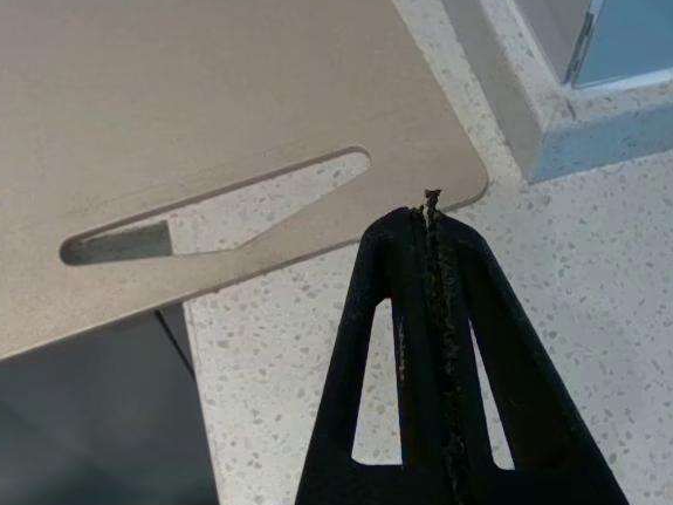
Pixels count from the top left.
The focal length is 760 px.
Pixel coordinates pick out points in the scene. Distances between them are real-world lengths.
**Question:** So how far is point (116, 173) from point (553, 301)?
**Answer:** ~21.1 centimeters

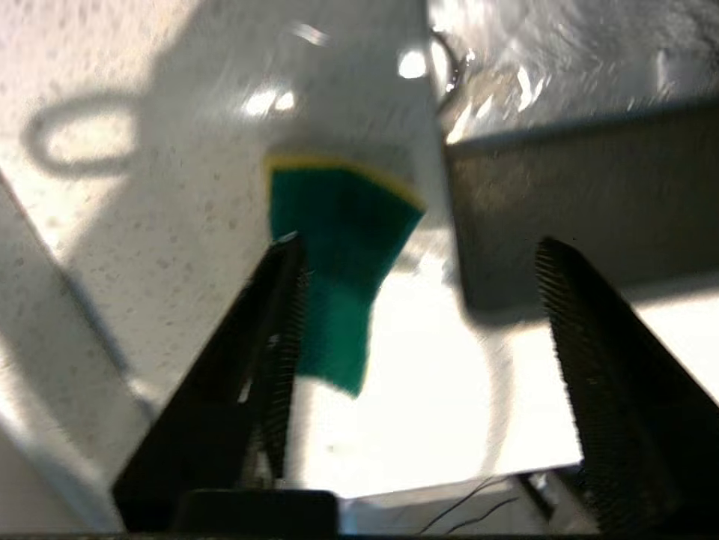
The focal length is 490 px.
**Question:** So how far is point (150, 329) from point (482, 244)?
**Answer:** ~16.7 centimeters

